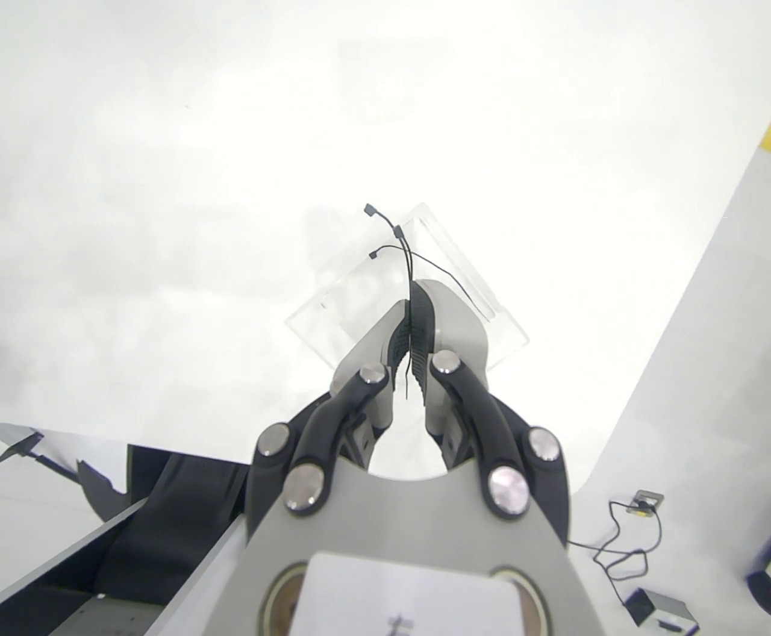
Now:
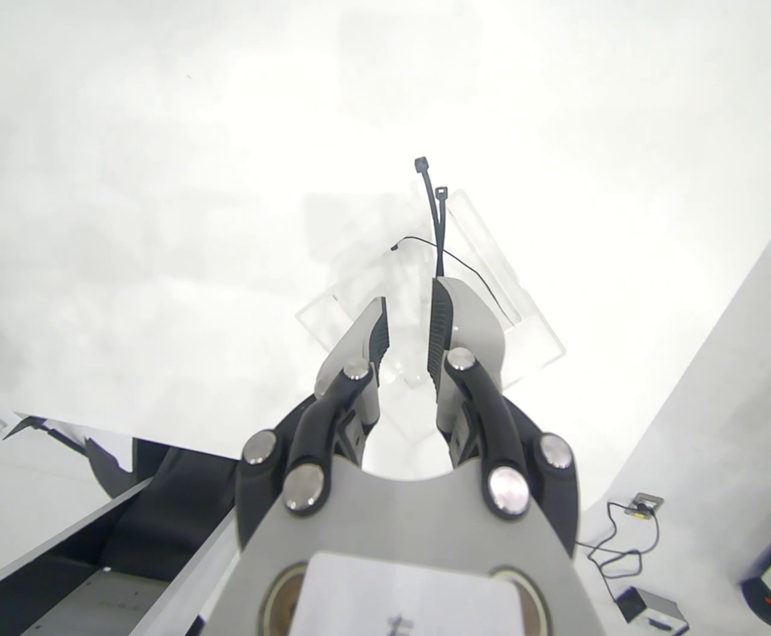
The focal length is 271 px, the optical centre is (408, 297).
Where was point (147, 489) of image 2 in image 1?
[143, 509]
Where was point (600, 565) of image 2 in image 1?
[606, 567]
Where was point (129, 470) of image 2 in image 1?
[123, 491]
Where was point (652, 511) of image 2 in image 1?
[653, 508]
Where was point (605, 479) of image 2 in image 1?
[587, 466]
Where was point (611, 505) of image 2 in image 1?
[612, 504]
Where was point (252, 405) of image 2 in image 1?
[247, 408]
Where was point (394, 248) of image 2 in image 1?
[373, 256]
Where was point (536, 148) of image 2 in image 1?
[495, 163]
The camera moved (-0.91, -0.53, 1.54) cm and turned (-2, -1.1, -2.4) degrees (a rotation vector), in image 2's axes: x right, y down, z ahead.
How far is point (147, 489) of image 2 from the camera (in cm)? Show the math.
Match in image 1: (143, 509)
Lens distortion: small
Without the rotation = (143, 509) rotated by (2, 1.1, 2.4) degrees = (151, 480)
Parallax in y = 480 - 489 = -9 px, too small to triangulate
Depth by eye ≈ 53.8 cm
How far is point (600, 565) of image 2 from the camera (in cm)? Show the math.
Match in image 1: (606, 567)
Lens distortion: small
Without the rotation = (606, 567) rotated by (2, 1.1, 2.4) degrees = (596, 560)
Parallax in y = 560 - 565 = -5 px, too small to triangulate
Depth by eye ≈ 120.3 cm
